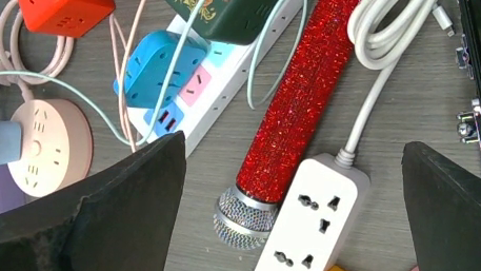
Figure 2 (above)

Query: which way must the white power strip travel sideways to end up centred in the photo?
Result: left
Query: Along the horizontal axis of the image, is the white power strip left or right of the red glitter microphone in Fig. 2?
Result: right
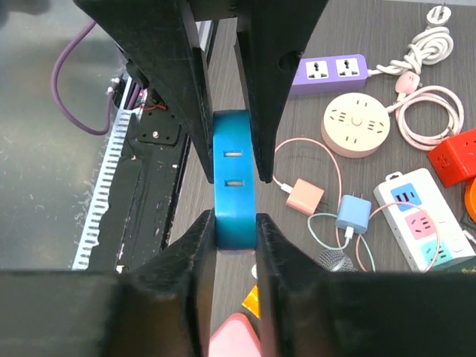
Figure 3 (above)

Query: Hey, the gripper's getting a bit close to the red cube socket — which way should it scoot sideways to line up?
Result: right
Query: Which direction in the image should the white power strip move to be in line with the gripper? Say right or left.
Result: left
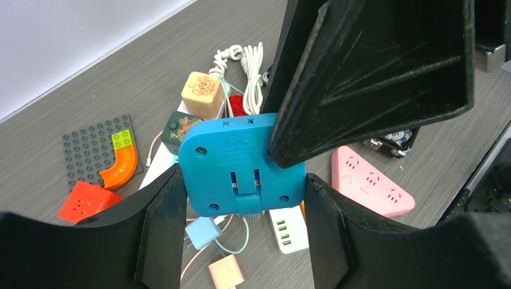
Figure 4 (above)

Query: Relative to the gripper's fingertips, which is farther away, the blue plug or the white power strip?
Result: white power strip
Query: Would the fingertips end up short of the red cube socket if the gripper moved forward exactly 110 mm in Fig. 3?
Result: Yes.
